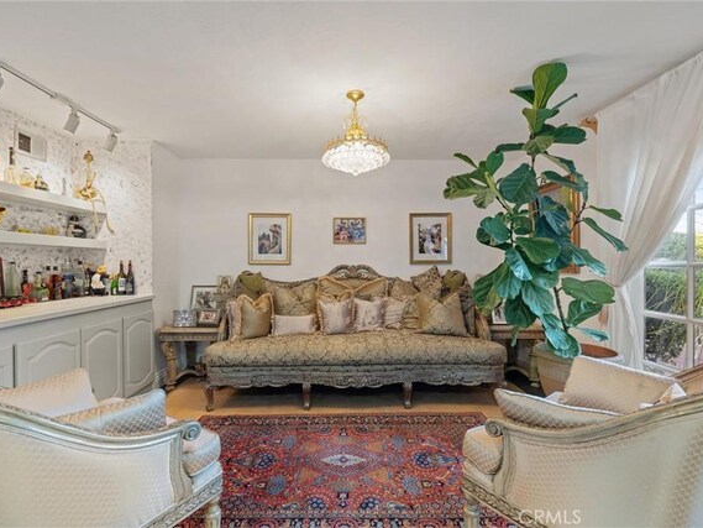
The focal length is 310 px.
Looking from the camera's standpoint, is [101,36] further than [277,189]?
No

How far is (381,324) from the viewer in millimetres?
3228

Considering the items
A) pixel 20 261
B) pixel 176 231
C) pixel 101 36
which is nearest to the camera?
pixel 101 36

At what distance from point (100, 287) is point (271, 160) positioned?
85.7 inches

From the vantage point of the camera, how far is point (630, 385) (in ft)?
3.92

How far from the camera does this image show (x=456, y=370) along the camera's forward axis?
2.75 meters

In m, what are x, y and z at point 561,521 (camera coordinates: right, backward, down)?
(0.68, -1.02, 0.83)

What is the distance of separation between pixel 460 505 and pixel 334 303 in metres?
1.93

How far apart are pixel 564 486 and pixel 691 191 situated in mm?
1908

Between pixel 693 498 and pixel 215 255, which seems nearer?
pixel 693 498

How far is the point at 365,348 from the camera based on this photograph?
2.74m

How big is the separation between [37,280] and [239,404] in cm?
197

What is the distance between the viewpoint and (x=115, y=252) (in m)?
3.07

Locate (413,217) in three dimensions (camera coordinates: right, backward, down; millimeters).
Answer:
(749, -3804, -569)

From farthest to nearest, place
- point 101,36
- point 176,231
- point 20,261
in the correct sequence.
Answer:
point 176,231
point 20,261
point 101,36

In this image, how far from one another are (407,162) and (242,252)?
89.0 inches

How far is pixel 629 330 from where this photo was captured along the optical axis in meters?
2.23

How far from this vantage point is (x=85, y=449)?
0.93 metres

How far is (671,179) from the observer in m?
1.93

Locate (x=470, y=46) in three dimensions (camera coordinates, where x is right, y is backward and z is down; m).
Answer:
(0.64, -1.70, -1.18)

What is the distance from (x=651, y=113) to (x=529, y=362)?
2.31 m

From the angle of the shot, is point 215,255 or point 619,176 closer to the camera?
point 619,176

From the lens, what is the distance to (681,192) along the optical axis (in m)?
1.88
